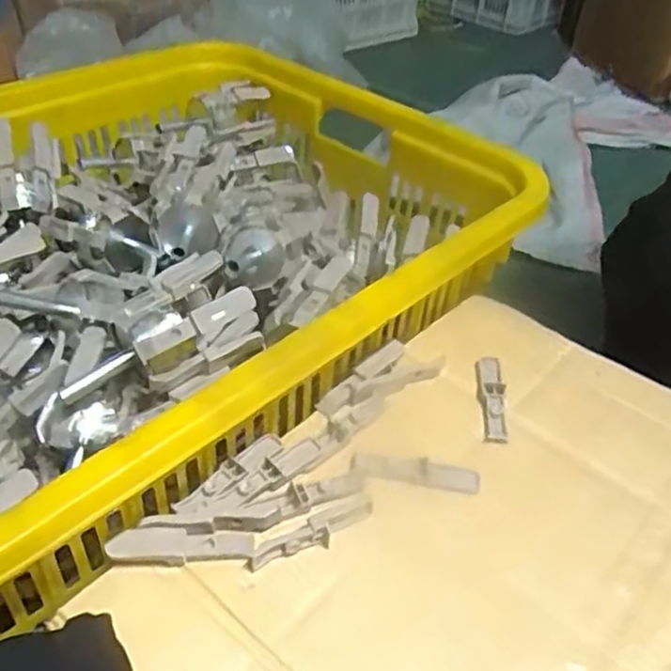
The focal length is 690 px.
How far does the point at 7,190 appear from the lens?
743mm

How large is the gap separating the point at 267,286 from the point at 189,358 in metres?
0.147

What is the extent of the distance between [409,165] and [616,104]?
1247mm

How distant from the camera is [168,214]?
687mm

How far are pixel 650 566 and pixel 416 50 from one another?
1.904 m

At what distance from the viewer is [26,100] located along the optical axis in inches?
31.68

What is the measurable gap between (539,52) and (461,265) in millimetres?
1829

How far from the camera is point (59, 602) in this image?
17.70 inches

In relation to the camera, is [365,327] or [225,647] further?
[365,327]

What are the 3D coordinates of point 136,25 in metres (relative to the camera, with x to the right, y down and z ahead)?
(-0.504, -0.785, 1.738)

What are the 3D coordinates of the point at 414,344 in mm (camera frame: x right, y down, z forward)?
(76, 9, 657)

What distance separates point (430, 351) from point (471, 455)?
0.117 meters

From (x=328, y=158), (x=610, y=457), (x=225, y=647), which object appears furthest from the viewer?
(x=328, y=158)

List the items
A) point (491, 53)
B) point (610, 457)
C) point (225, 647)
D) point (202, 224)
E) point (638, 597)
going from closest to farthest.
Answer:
point (225, 647) < point (638, 597) < point (610, 457) < point (202, 224) < point (491, 53)

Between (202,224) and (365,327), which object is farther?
(202,224)

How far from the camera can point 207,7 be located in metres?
1.664

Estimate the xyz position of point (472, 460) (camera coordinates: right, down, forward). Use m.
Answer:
(0.111, 0.101, 0.555)

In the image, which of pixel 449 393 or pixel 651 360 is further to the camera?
pixel 651 360

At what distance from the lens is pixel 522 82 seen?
64.85 inches

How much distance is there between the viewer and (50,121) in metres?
0.840

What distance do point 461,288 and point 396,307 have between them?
197 mm

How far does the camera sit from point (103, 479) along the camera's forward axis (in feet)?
1.304

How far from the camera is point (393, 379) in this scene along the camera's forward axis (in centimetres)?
60.5
